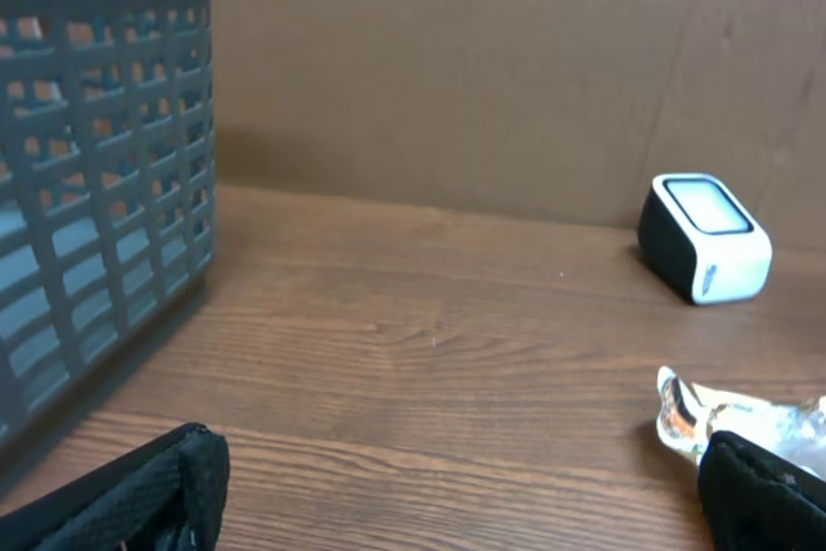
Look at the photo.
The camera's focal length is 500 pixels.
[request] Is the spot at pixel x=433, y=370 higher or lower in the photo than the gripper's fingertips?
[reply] Higher
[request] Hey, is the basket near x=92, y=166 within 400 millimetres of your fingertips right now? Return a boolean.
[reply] True
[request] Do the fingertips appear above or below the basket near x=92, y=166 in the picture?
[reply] Below
